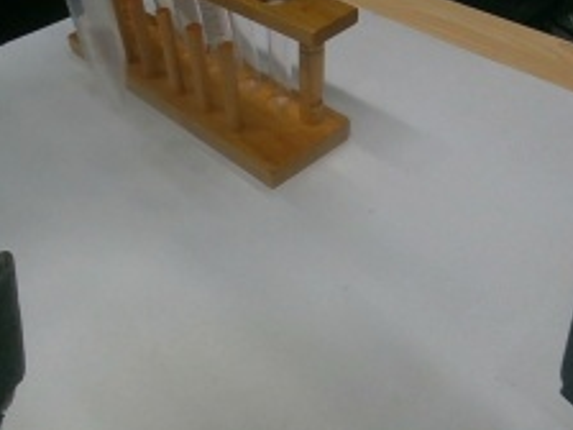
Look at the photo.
Report the depth value at the point at [60, 410]. Answer: 231 millimeters
What depth would a depth sensor at the camera report for the point at [88, 231]? Answer: 307 millimeters
How much distance separates the camera from the point at [553, 229]? Answer: 305 millimeters
Along the camera's viewing axis, how much farther is the point at [198, 193] than the point at [147, 369]? Answer: 83 millimeters
Please tell me the depth of the point at [431, 351] as seen from the camera. Answer: 253 millimeters
please estimate depth for the point at [152, 195] Answer: 327 millimeters
how far apart the point at [152, 195] and the point at [147, 369] Answer: 117 millimeters
